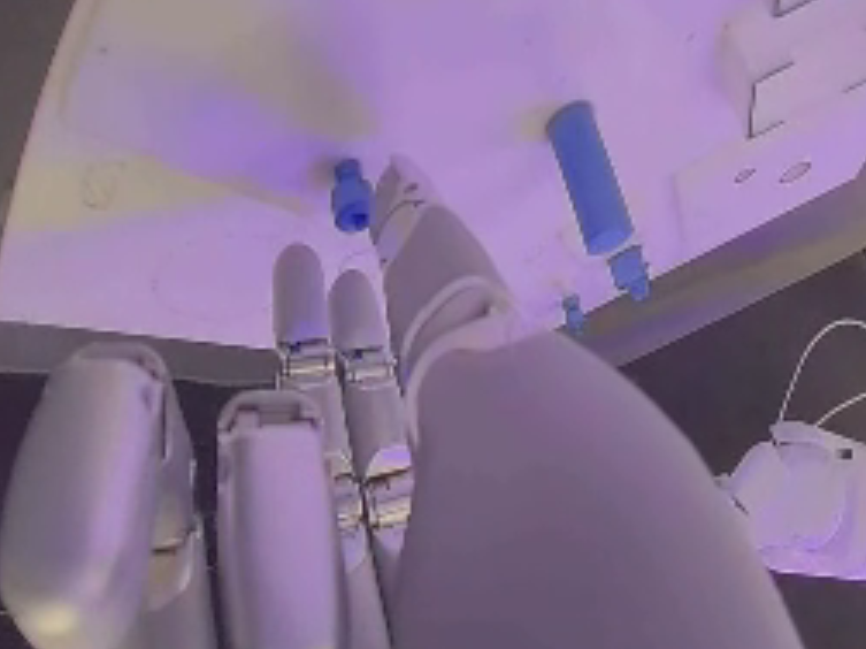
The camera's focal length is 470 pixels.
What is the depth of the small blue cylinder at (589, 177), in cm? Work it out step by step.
Real size ~ 4.3 cm
Opposite edges: (565, 109), (613, 246)
Size in pixels = sqrt((613 - 565)**2 + (246 - 109)**2) = 145 px
Depth = focal length * real size / size in pixels = 470 * 4.3 / 145 = 13.9 cm
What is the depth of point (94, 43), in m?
0.077
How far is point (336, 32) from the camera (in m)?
0.106
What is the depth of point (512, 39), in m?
0.125
